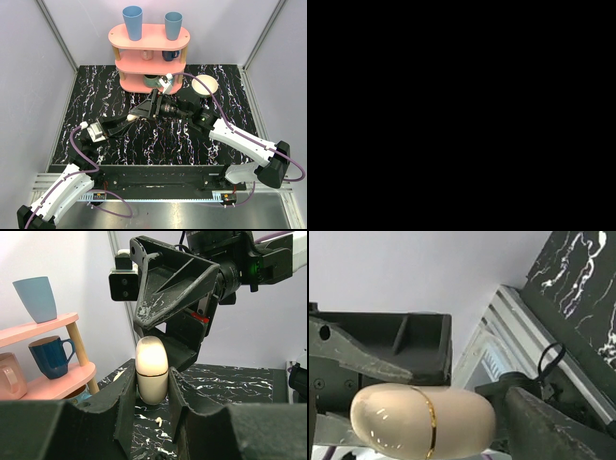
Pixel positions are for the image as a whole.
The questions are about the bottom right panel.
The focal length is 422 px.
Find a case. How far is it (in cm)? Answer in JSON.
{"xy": [422, 421], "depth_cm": 12.9}
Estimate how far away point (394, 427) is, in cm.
13.1
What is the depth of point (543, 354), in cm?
59.6
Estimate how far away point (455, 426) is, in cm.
13.0
